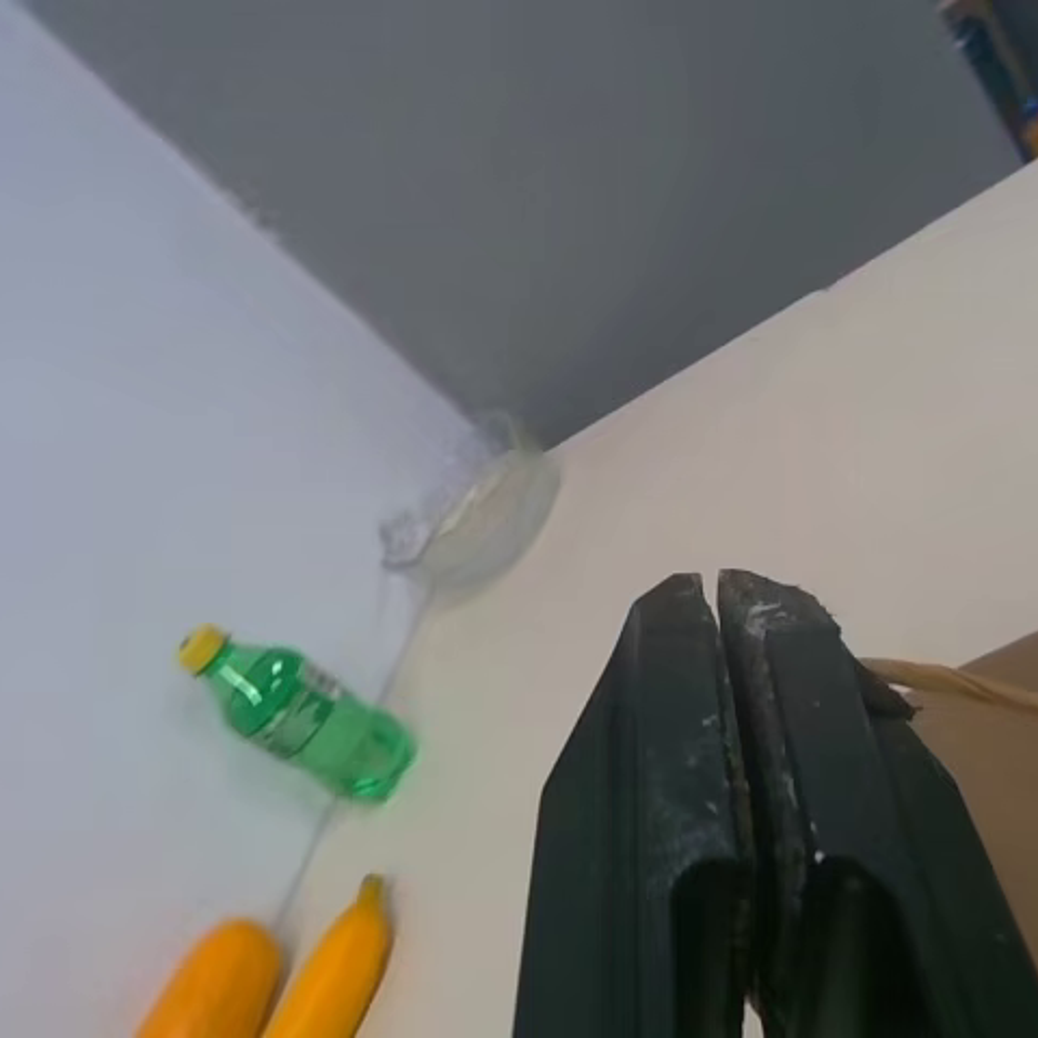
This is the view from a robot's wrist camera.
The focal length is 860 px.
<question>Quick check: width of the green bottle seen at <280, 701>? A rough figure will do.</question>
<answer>2 inches</answer>
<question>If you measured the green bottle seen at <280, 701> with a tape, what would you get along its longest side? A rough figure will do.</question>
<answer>6 inches</answer>
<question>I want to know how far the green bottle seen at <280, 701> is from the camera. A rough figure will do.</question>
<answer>20 inches</answer>
